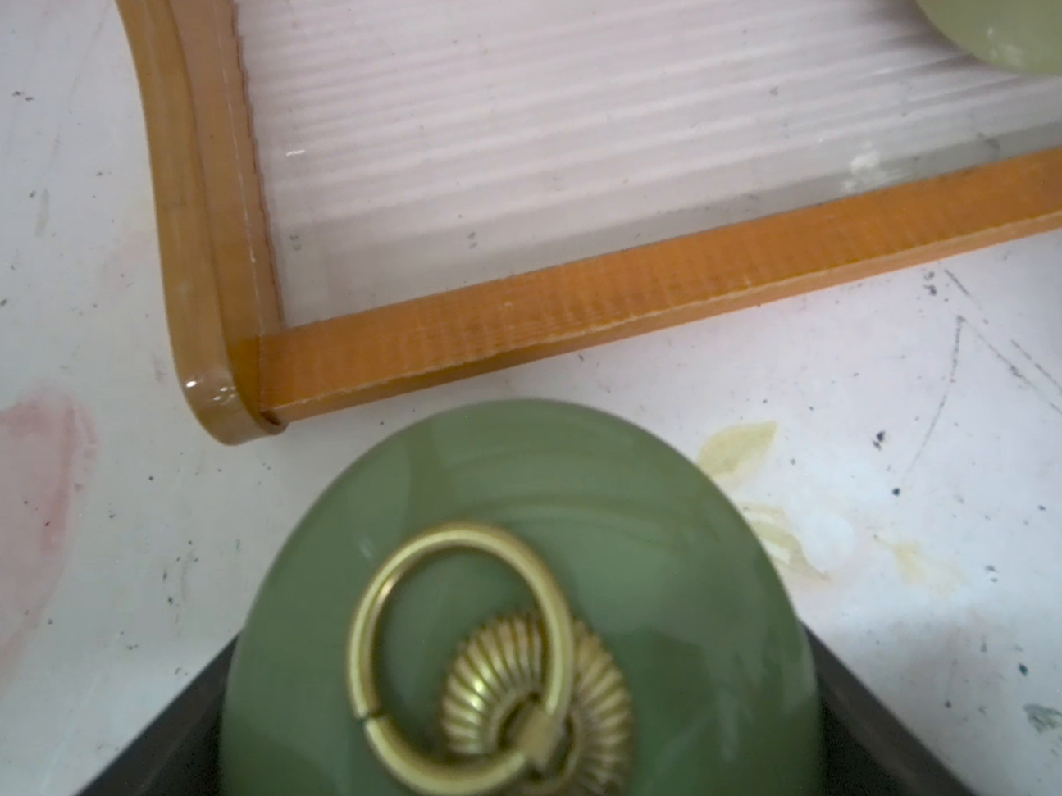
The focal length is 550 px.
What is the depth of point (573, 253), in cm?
15.9
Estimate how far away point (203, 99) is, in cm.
13.1
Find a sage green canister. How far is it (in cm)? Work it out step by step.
Position in the image: (646, 593)
Edges: (248, 616), (795, 616)
Size in pixels = 795 − 248 = 547 px
Actual size ≈ 6.8 cm
Depth = focal length × actual size / size in pixels = 550 × 6.8 / 547 = 6.8 cm
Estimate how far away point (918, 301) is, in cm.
16.4
